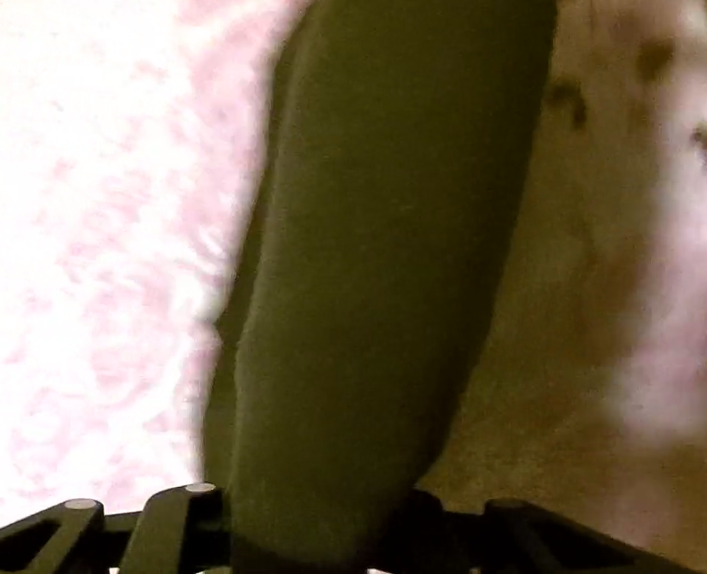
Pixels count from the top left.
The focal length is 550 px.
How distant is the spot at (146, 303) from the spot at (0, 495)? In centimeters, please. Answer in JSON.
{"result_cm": 25.6}

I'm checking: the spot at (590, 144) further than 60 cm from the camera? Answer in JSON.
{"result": false}

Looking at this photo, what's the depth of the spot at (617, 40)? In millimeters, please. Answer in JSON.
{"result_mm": 241}

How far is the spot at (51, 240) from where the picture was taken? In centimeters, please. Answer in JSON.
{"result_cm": 45.4}

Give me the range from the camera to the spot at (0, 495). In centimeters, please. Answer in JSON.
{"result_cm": 40.2}

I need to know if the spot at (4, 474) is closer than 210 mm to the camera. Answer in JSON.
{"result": false}

